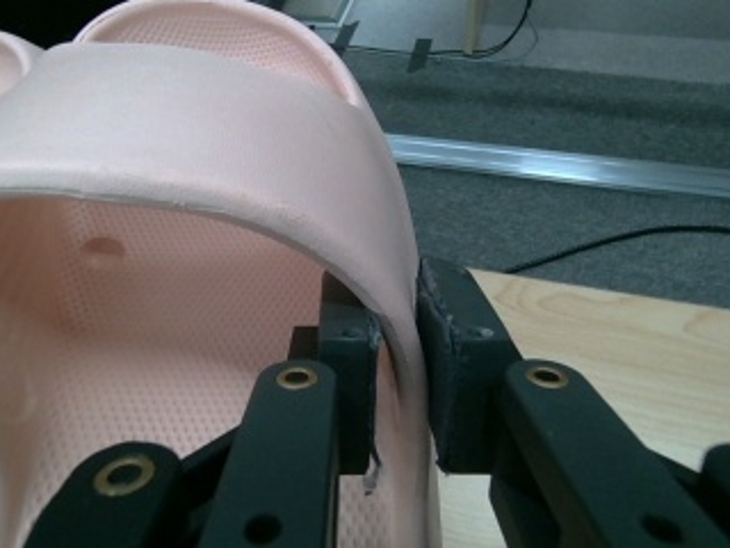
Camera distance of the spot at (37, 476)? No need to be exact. approx. 5 in
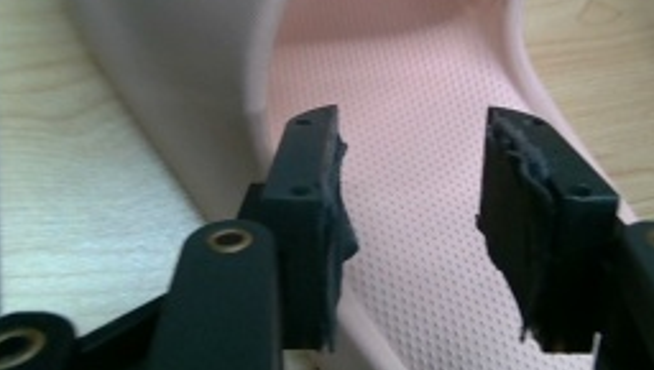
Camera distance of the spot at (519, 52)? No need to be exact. approx. 7 in
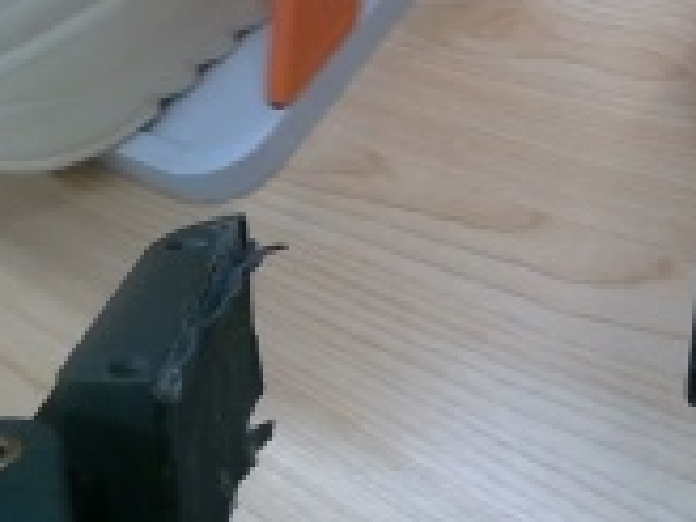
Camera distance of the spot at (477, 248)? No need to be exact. approx. 9 in
